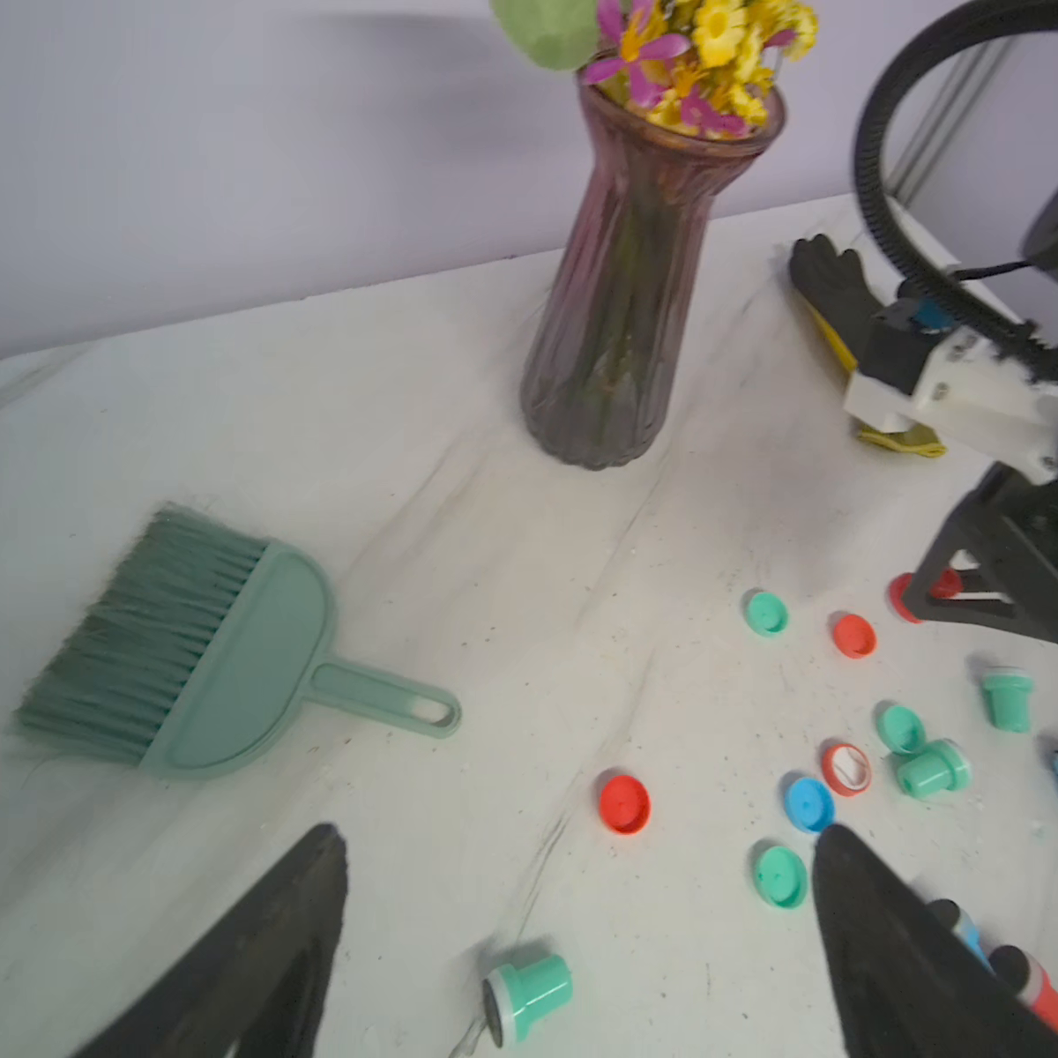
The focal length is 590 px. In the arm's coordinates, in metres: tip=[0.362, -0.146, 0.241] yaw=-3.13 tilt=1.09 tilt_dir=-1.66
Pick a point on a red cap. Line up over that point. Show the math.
Red cap: at (622, 795)
Spot straight below the gripper: (505, 927)
Gap right in the picture ≈ 0.057 m
Gap up in the picture ≈ 0.054 m
Picture right, in the arm's axes = (cos(yaw), sin(yaw)) = (cos(-3.13), sin(-3.13)) = (-1.000, -0.012)
Picture up, in the arm's axes = (-sin(yaw), cos(yaw)) = (0.012, -1.000)
Move = gap right × picture right + gap up × picture up = 0.057 × (-1.000, -0.012) + 0.054 × (0.012, -1.000) = (-0.056, -0.055) m
Goal = tip + move = (0.362, -0.146) + (-0.056, -0.055) = (0.306, -0.201) m
Distance to move = √((-0.056)² + (-0.055)²) = 0.078 m
Lined up before the move (within 0.02 m)? 0.078 ≥ 0.02, so no
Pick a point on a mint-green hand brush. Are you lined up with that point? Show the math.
Mint-green hand brush: at (192, 663)
Spot straight below the gripper: (505, 927)
Gap right in the picture ≈ -0.165 m
Gap up in the picture ≈ 0.104 m
Picture right, in the arm's axes = (cos(yaw), sin(yaw)) = (cos(-3.13), sin(-3.13)) = (-1.000, -0.012)
Picture up, in the arm's axes = (-sin(yaw), cos(yaw)) = (0.012, -1.000)
Move = gap right × picture right + gap up × picture up = -0.165 × (-1.000, -0.012) + 0.104 × (0.012, -1.000) = (0.166, -0.102) m
Goal = tip + move = (0.362, -0.146) + (0.166, -0.102) = (0.528, -0.248) m
Distance to move = √(0.166² + (-0.102)²) = 0.195 m
Lined up (within 0.02 m)? 0.195 ≥ 0.02, so no
